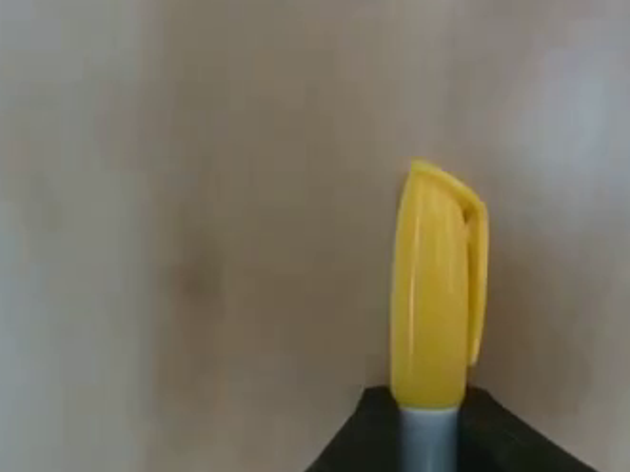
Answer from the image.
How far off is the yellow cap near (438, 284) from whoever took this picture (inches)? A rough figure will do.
4 in
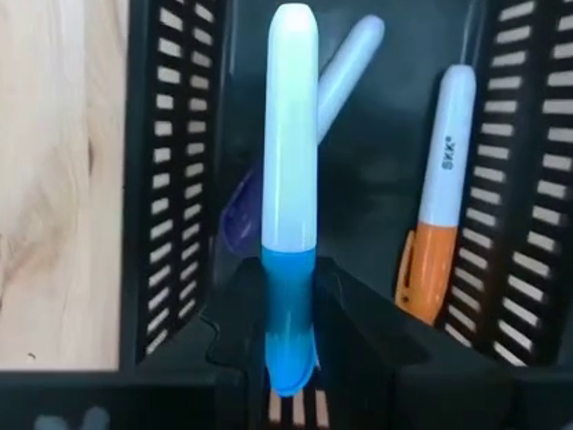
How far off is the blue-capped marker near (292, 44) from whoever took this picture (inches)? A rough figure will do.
4 in
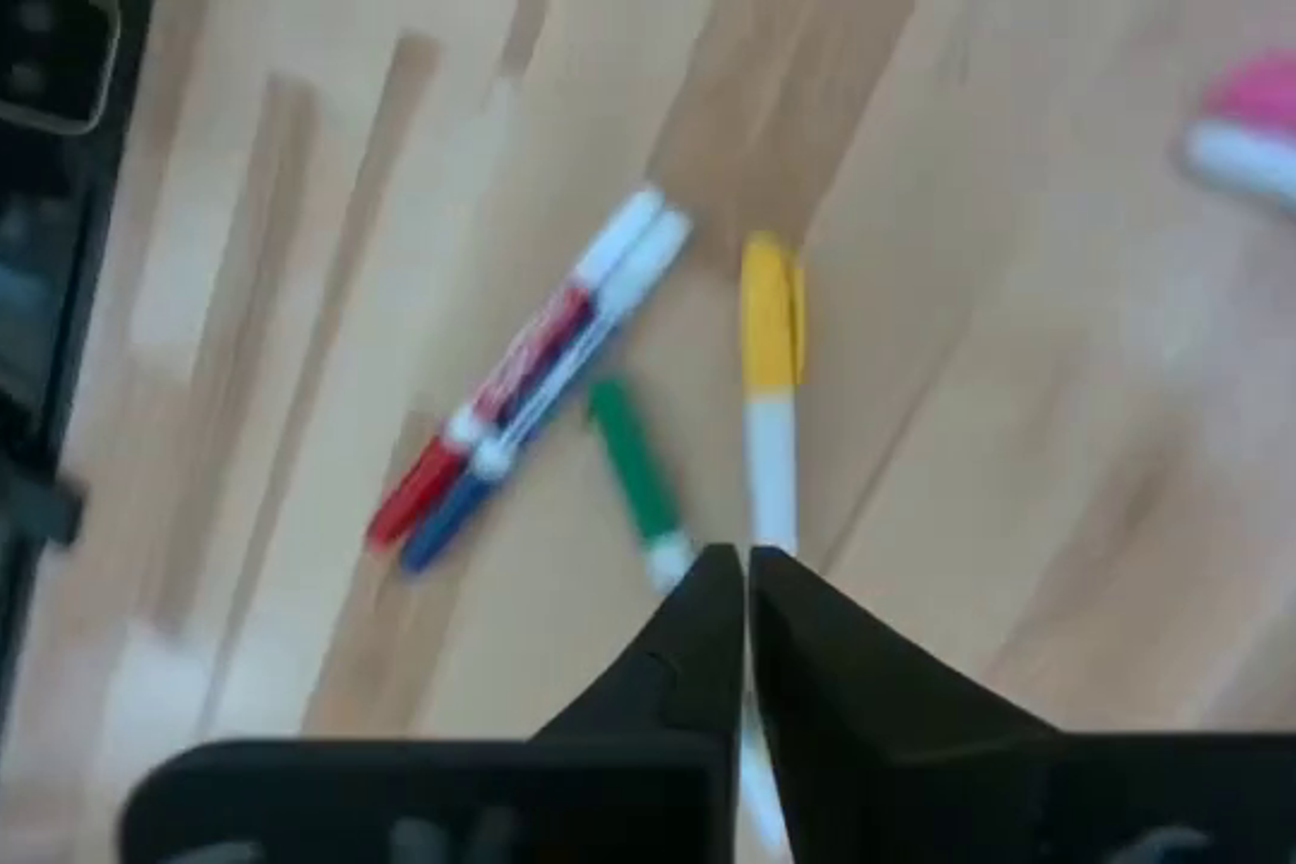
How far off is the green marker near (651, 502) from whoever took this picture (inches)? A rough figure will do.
8 in
